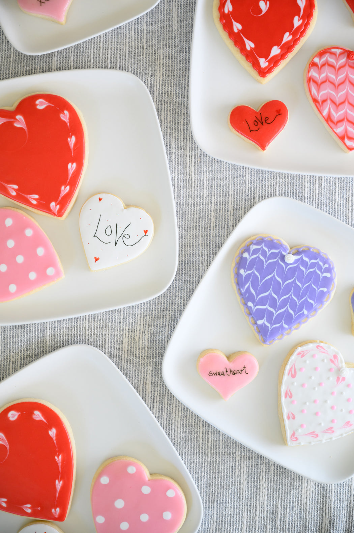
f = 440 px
* **line length the white heart cookie at (113, 231) to the purple heart cookie at (280, 285):** 0.126 m
* **measured depth of the red heart cookie at (259, 122):** 0.322 m
* **depth to the white heart cookie at (113, 231):** 0.320 m
* **sensor-to-purple heart cookie at (280, 285) distance:** 0.319 m
